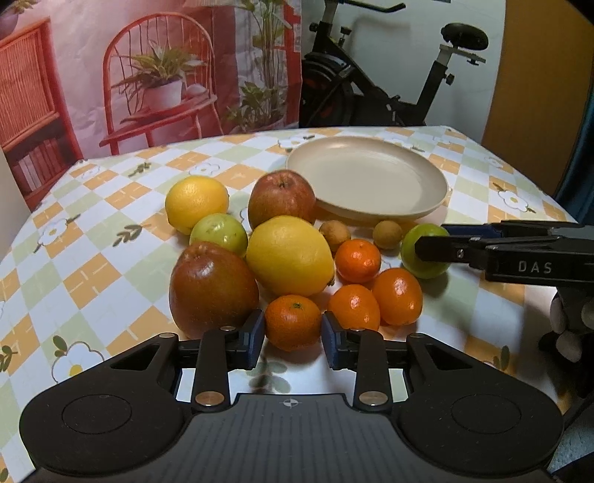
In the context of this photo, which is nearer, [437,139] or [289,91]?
[437,139]

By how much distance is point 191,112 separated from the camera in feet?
2.715

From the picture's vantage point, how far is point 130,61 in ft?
1.824

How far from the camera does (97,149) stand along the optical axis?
61.9 cm

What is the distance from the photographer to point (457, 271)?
22.3 centimetres

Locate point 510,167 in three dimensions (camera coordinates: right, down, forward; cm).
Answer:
(44.0, -16.9, 40.9)

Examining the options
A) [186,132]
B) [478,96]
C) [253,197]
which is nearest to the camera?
[253,197]

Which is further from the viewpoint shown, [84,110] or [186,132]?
[186,132]

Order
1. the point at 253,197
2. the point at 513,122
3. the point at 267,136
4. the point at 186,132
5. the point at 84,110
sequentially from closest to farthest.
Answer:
the point at 253,197
the point at 267,136
the point at 84,110
the point at 513,122
the point at 186,132

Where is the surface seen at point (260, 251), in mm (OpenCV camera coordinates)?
(-20, 0, 180)

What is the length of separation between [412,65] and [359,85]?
0.349 meters

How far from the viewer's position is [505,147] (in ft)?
2.090

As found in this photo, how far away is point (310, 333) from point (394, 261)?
124 mm

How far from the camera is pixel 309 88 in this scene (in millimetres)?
1247

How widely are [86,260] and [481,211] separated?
469 mm

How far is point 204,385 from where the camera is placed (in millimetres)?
67

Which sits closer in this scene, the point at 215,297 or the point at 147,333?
the point at 215,297

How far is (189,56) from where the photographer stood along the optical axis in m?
0.699

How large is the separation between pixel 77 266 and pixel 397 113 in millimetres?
1264

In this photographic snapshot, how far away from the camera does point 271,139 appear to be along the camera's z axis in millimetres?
439

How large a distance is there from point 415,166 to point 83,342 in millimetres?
427

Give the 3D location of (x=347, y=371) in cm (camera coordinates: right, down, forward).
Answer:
(3.6, 7.8, 16.7)

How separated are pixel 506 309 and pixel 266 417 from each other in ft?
0.790
